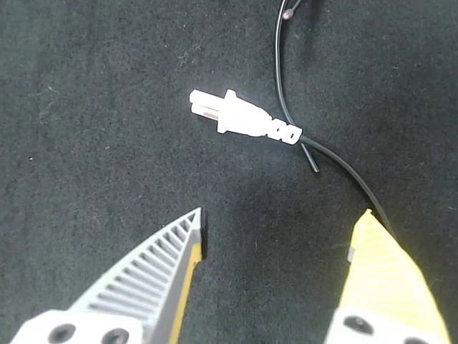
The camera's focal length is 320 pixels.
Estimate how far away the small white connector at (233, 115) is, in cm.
15.0
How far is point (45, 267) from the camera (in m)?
0.161
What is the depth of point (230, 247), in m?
0.159
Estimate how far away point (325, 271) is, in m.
0.157
